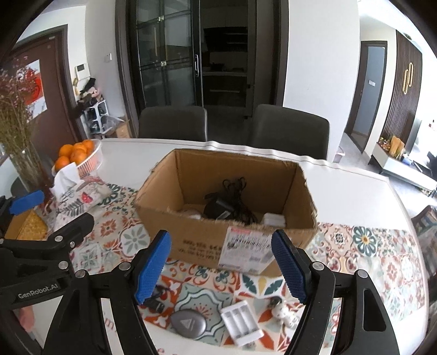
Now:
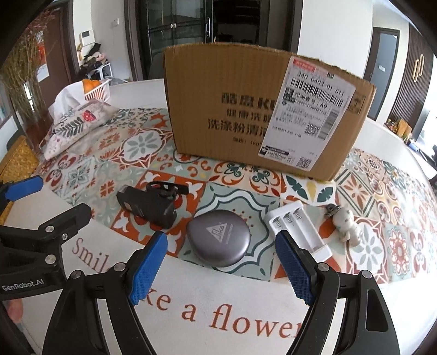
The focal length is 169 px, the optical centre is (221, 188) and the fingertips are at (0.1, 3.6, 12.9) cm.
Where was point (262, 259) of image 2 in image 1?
[216, 334]
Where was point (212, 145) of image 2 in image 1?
[185, 257]
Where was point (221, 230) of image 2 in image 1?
[188, 323]
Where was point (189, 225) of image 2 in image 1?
[170, 316]
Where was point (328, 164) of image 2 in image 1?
[274, 271]
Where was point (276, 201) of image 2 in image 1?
[230, 298]
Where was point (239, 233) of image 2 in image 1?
[199, 324]
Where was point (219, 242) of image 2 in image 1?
[187, 329]
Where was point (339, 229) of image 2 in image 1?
[275, 317]
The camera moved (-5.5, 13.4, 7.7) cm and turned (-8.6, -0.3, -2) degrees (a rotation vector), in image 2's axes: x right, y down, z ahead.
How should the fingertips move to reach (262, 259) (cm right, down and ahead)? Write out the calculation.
In image 1: (216, 334)
Lens distortion: too large to triangulate
Depth by eye ≈ 15.3 cm
Right of the camera ≈ 4.1 cm
Down from the camera ≈ 7.1 cm
Offset = (right, down, depth) - fingertips = (4.1, 7.1, 15.3) - (0.1, 3.6, 12.9) = (4.0, 3.5, 2.4) cm
Between the fingers? no
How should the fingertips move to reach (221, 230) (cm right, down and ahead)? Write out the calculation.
In image 1: (188, 323)
Lens distortion: too large to triangulate
Depth by eye ≈ 14.3 cm
Right of the camera = (x - centre x) × depth / focal length = (221 - 221) × 14.3 / 169 = 0.0 cm
Down from the camera = (y - centre y) × depth / focal length = (230 - 188) × 14.3 / 169 = 3.6 cm
Offset = (right, down, depth) - fingertips = (0.0, 3.6, 14.3) - (0.1, 3.6, 12.9) = (-0.1, 0.0, 1.4) cm
Between the fingers? maybe
